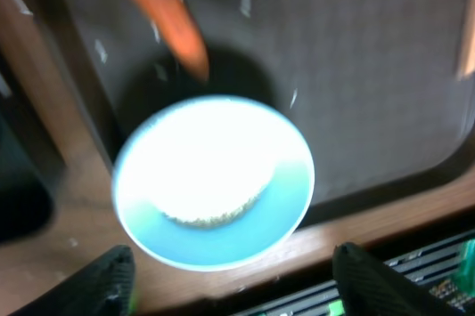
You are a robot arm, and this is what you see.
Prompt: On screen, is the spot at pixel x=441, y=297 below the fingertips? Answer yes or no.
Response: yes

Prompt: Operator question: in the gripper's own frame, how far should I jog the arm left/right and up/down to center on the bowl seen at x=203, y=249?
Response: 0.9 in left, then 3.2 in down

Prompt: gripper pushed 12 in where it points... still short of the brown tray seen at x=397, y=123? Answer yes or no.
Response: no

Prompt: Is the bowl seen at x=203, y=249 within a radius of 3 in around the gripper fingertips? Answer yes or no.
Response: no

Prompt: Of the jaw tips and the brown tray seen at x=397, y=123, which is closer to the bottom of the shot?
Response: the jaw tips

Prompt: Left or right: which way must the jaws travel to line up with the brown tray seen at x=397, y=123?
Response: right

